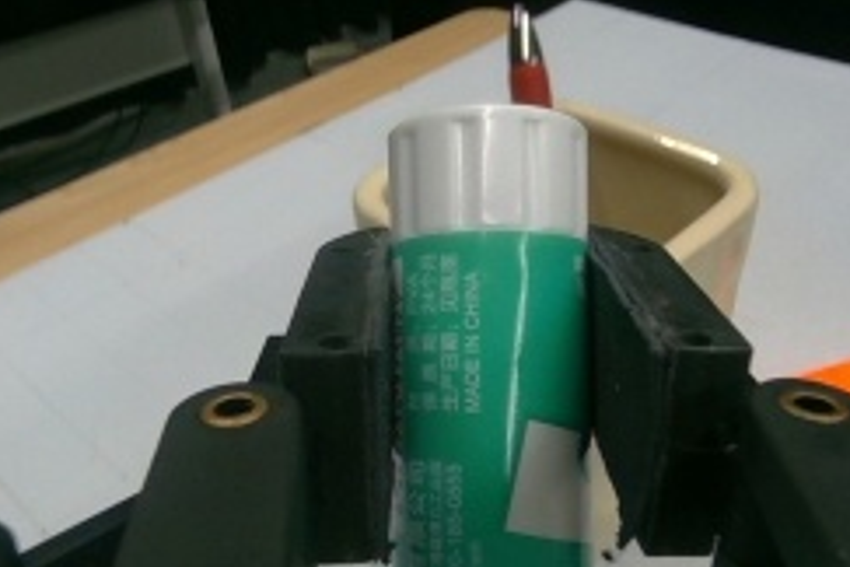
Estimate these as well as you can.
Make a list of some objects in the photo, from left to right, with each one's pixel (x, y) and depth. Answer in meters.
red pen: [529, 75], 0.203 m
beige cup: [697, 201], 0.200 m

